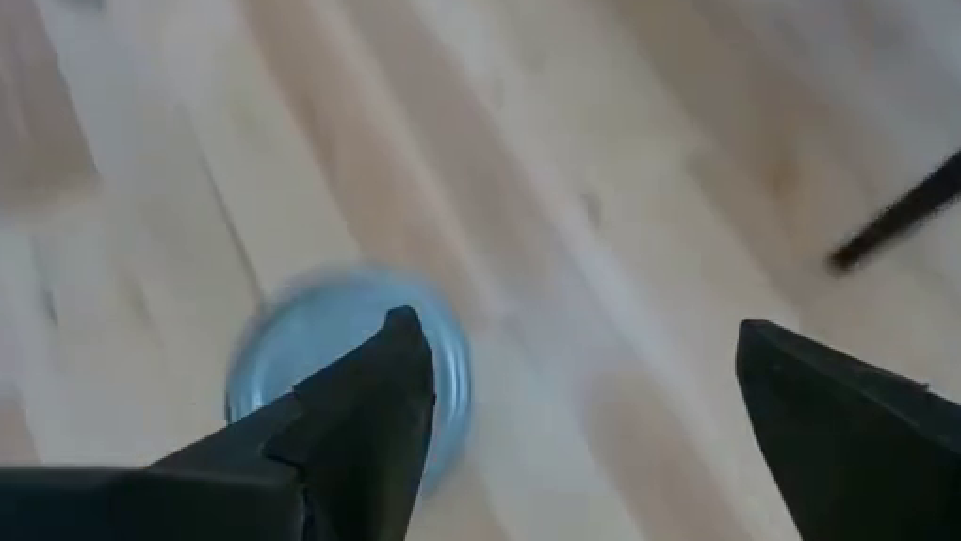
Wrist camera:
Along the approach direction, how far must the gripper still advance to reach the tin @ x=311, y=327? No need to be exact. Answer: around 12 cm
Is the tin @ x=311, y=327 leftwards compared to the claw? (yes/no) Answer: yes
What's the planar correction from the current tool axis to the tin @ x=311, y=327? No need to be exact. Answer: left by 10 cm; down by 6 cm
